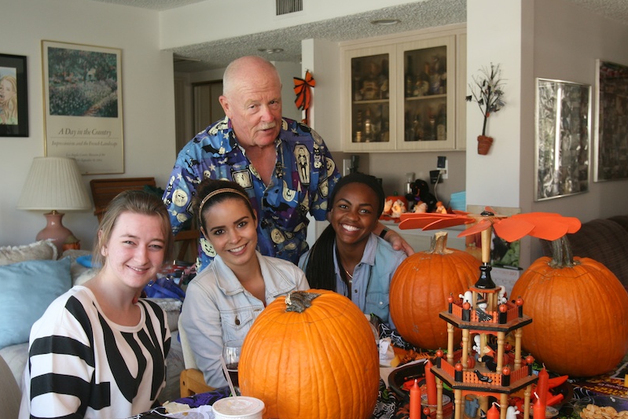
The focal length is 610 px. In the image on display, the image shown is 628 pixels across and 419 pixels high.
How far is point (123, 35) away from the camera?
18.0ft

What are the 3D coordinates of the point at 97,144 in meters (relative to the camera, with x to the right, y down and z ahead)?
(-1.91, -0.58, 5.35)

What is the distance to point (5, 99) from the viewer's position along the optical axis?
4796 millimetres

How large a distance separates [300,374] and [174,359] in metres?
2.10

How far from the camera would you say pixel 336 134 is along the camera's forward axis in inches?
214

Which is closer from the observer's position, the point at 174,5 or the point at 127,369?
the point at 127,369

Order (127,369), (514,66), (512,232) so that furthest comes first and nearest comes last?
(514,66) > (127,369) > (512,232)

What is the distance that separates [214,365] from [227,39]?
4.09 metres

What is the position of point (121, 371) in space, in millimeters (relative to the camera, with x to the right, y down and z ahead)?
(-454, 382, 1429)

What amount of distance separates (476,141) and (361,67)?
1883mm

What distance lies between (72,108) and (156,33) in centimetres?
115

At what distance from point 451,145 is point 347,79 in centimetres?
119

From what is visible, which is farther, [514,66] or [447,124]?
[447,124]

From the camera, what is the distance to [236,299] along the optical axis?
5.75 ft

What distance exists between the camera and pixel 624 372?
1.56 meters

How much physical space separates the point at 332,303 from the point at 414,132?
387 centimetres

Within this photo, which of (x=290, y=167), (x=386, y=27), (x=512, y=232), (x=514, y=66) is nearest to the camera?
(x=512, y=232)

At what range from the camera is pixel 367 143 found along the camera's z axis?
208 inches

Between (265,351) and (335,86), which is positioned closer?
(265,351)

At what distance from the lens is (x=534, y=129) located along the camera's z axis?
12.1ft

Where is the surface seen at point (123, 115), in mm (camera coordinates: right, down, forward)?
(-1741, -853, 5509)

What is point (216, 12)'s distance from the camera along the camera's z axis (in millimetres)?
5202

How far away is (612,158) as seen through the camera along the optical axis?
5.03m
